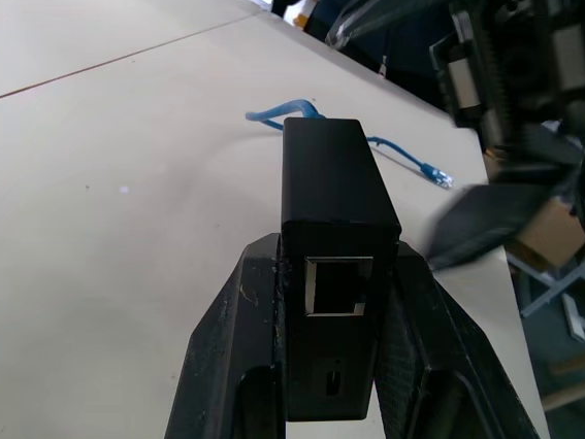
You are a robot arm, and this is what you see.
What is the distance between the camera and point 232,112?
Close to 340 mm.
Is it point 493,94 or point 318,20 that's farther from the camera?
Point 318,20 lies farther out.
How far back from the lens is point 495,135?
Looks like 144 mm.
Is the distance from the camera to point 473,2 smaller than the distance from the camera to point 327,347?
No.
Give the 3D distance separating point 327,347 and point 431,281.
Straight line: 24 mm.
What is the direct line distance between point 495,135 and point 473,2?
About 46 mm.
What's the as-the-crow-flies distance from point 232,112 to point 318,20?
359 mm or so.
What's the camera's distance to point 431,281?
Maybe 75 mm.
